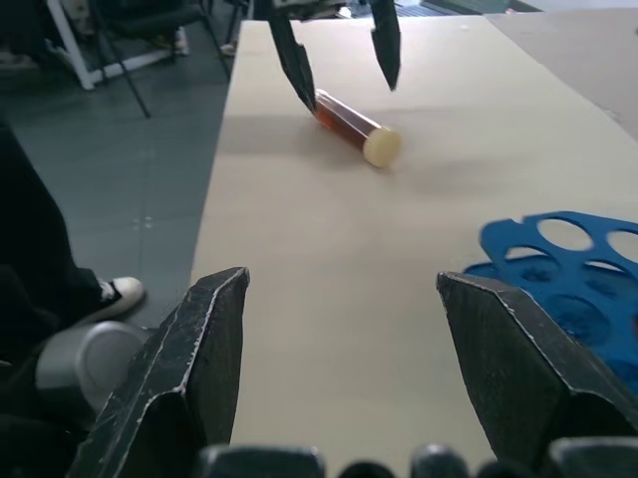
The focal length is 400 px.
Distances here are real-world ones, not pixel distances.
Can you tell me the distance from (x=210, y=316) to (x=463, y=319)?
0.056 meters

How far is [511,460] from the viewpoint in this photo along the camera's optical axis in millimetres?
69

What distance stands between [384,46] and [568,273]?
213 millimetres

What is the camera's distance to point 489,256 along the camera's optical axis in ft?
0.664

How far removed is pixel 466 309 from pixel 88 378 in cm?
36.6

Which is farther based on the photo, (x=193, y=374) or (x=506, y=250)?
(x=506, y=250)

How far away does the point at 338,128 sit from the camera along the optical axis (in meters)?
0.348

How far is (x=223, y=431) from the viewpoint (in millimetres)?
72

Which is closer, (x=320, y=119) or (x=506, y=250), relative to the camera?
(x=506, y=250)

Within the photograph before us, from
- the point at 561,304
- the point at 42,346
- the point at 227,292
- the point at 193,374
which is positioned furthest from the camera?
the point at 42,346

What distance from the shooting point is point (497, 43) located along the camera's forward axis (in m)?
0.537

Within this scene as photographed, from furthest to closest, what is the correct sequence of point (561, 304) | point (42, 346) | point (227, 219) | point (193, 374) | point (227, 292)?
point (42, 346), point (227, 219), point (561, 304), point (227, 292), point (193, 374)

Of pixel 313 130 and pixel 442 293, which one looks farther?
pixel 313 130

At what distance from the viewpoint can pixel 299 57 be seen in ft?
1.007

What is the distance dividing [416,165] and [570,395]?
0.289 meters

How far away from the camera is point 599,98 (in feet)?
1.362

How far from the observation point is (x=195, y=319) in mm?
69

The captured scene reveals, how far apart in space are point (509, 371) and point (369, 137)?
263 mm

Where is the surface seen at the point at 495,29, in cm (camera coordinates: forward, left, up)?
(57.8, -26.9, 31.0)

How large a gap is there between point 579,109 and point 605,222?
243mm

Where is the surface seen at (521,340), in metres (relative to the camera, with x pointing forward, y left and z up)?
(0.066, -0.035, -0.017)

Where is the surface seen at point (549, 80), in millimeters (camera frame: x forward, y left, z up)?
(447, -270, 182)

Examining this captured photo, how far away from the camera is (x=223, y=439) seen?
2.80 inches
